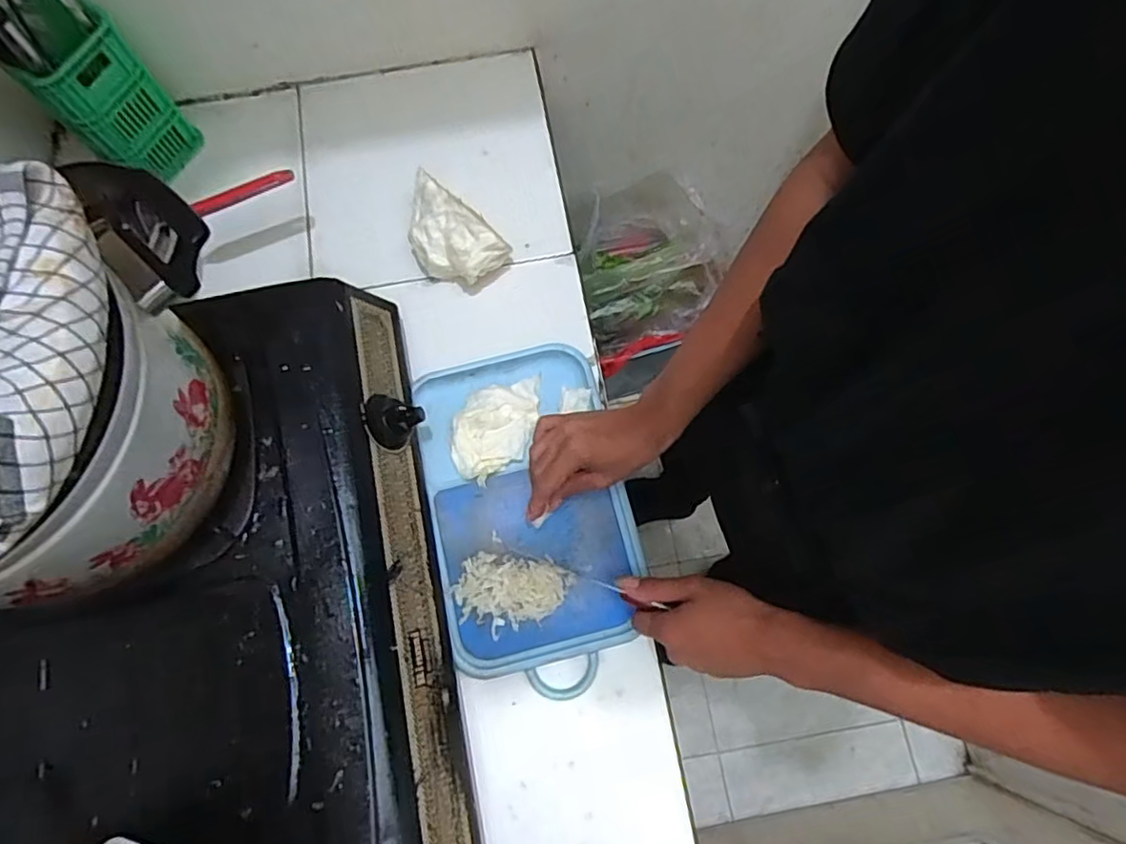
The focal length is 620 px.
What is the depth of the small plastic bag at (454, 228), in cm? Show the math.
Edge pixels: (414, 185), (511, 262)
Physical size ≈ 13.7 cm
Size in the image = √((511 − 414)² + (262 − 185)²) = 124 px
Depth = focal length × physical size ÷ size in the image = 620 × 13.7 ÷ 124 = 68.5 cm
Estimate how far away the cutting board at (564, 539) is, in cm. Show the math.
Edge pixels: (505, 354), (564, 701)
Physical size ≈ 35.2 cm
Size in the image = √((564 − 505)² + (701 − 354)²) = 352 px
Depth = focal length × physical size ÷ size in the image = 620 × 35.2 ÷ 352 = 62.0 cm
